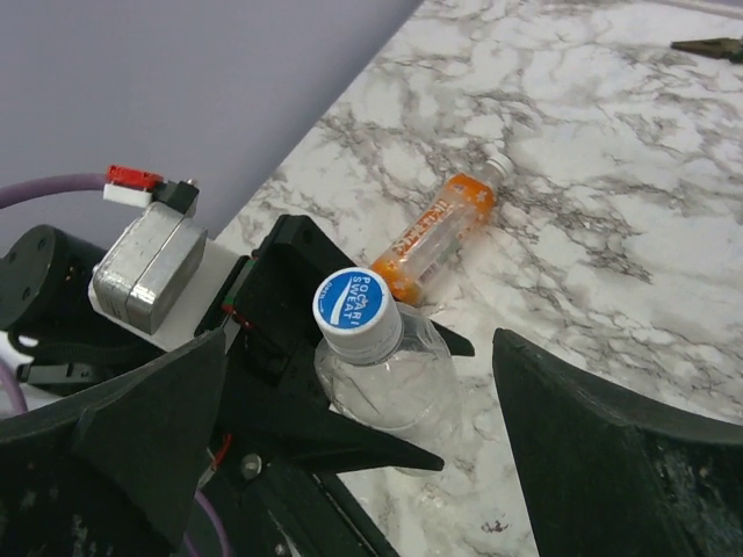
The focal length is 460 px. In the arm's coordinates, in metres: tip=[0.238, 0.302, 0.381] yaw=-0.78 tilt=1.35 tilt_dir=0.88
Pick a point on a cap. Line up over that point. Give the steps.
Cap: pixel (354, 308)
Where the gripper would land: (410, 377)
Error right in the picture ≈ -0.005 m
Error up in the picture ≈ 0.016 m
Picture right, in the arm's axes = (cos(yaw), sin(yaw)) = (cos(-0.78), sin(-0.78)) = (0.711, -0.703)
Picture up, in the arm's axes = (-sin(yaw), cos(yaw)) = (0.703, 0.711)
Move = error right × picture right + error up × picture up = -0.005 × (0.711, -0.703) + 0.016 × (0.703, 0.711) = (0.008, 0.015) m
New position = tip + move = (0.238, 0.302) + (0.008, 0.015) = (0.246, 0.317) m
Distance to move = √(0.008² + 0.015²) = 0.017 m
Lined up to begin with (within 0.02 m)? 0.017 < 0.02, so yes
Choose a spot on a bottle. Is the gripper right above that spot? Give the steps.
Bottle: pixel (383, 360)
Where the gripper would land: (410, 377)
Error right in the picture ≈ -0.005 m
Error up in the picture ≈ 0.004 m
Picture right, in the arm's axes = (cos(yaw), sin(yaw)) = (cos(-0.78), sin(-0.78)) = (0.711, -0.703)
Picture up, in the arm's axes = (-sin(yaw), cos(yaw)) = (0.703, 0.711)
Move = error right × picture right + error up × picture up = -0.005 × (0.711, -0.703) + 0.004 × (0.703, 0.711) = (-0.001, 0.006) m
New position = tip + move = (0.238, 0.302) + (-0.001, 0.006) = (0.237, 0.308) m
Distance to move = √((-0.001)² + 0.006²) = 0.006 m
Lined up (within 0.02 m)? 0.006 < 0.02, so yes
